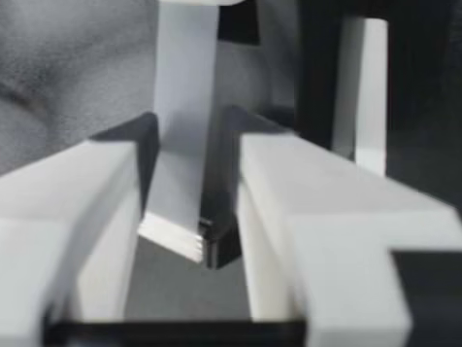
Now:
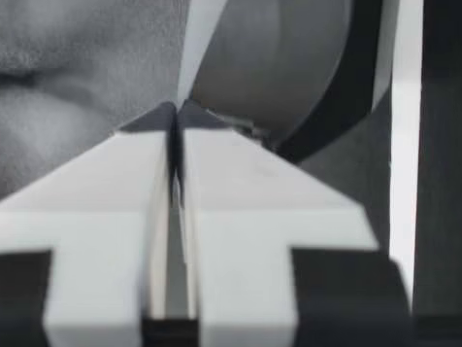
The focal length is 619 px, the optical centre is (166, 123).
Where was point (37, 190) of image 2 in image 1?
on the gripper
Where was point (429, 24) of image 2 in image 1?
[392, 91]
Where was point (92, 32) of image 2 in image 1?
[59, 66]
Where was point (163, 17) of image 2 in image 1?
[127, 58]
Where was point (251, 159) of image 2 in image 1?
on the gripper
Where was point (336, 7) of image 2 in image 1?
[283, 86]
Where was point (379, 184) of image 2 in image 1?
hidden
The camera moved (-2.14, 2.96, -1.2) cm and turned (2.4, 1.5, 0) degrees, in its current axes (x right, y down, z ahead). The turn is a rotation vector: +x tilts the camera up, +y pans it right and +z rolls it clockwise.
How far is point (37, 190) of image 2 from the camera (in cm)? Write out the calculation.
Match in image 1: it moves with the camera, so can't triangulate
Depth ≈ 7.6 cm
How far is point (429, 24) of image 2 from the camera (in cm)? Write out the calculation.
Match in image 1: (392, 91)
Lens distortion: small
With the camera's turn undone = (392, 91) rotated by (-2.4, -1.5, 0) degrees = (374, 117)
Parallax in y = 117 - 24 = 93 px
Pixels from centre = 117 - 123 = -6 px
Depth = (focal length * move down - pixels from centre * move ahead) / parallax = (619 * 2.96 - (-6) * (-1.2)) / 93 = (1832.24 - 7.2) / 93 = 1825.04 / 93 = 19.6 cm
